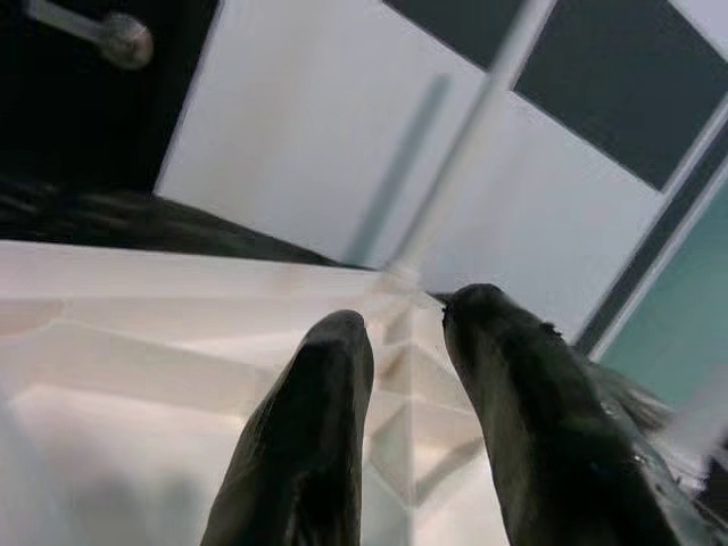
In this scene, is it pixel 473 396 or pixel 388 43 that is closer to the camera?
pixel 473 396

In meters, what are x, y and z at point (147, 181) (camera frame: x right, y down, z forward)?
(-0.282, -0.117, 0.583)

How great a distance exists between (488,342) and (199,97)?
56.6 cm

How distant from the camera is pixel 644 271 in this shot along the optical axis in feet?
3.123

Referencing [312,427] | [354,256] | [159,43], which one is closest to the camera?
[312,427]

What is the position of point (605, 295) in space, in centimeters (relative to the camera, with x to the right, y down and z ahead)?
(48.9, 4.6, 95.3)

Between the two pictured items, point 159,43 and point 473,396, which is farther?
point 159,43

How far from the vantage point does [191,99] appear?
0.549m

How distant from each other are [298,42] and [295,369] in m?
0.578

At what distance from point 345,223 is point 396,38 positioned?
25.9cm

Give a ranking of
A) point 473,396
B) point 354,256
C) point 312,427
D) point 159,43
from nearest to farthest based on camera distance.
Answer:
1. point 312,427
2. point 473,396
3. point 159,43
4. point 354,256

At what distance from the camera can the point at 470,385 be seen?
0.294 ft

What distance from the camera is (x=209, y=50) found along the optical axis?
53.5 centimetres

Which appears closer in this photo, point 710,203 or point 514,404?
point 514,404

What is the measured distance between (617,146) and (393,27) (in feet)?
1.517

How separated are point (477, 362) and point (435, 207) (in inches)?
18.03

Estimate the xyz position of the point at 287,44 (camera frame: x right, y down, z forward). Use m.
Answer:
(-0.100, -0.278, 0.560)

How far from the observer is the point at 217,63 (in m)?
0.542

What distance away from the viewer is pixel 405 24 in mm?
596

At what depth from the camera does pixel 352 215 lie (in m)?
0.684

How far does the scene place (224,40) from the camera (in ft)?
1.757

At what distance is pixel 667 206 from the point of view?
2.964 feet
